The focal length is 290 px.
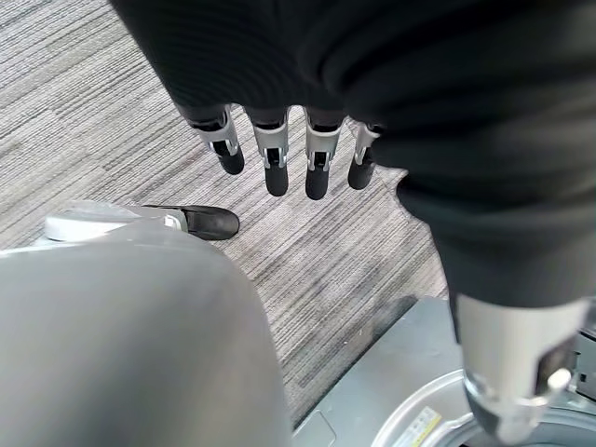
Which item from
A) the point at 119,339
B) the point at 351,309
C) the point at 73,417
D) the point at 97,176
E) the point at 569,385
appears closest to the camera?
the point at 73,417

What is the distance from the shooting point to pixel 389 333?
2.004 feet

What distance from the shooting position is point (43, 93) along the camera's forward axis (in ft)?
1.440

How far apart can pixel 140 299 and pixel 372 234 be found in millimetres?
560

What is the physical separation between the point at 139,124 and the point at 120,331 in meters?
0.469

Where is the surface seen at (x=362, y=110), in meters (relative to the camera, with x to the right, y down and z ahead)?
(0.012, -0.027, 0.062)

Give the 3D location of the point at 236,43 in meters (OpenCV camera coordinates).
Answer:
(-0.015, -0.043, 0.065)

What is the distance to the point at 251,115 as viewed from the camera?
113mm

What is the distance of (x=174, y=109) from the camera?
49.4 cm

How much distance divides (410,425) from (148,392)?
1.519 feet

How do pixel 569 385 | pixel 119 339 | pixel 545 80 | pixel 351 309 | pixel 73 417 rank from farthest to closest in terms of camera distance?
pixel 351 309 → pixel 569 385 → pixel 119 339 → pixel 73 417 → pixel 545 80

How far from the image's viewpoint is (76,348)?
10.4cm

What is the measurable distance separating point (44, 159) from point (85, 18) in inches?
9.00

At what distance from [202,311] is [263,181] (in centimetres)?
43.0

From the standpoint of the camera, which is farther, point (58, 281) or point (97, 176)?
point (97, 176)

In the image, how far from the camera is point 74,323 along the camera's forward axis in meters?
0.109

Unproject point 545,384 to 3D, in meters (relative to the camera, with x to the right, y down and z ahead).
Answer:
(0.058, 0.035, 0.070)

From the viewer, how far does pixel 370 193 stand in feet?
2.083

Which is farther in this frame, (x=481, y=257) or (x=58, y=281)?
(x=58, y=281)

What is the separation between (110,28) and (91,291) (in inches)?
21.17

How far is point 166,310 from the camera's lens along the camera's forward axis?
135 millimetres

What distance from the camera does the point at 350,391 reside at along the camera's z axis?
1.815 feet

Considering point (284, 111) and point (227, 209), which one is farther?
point (227, 209)
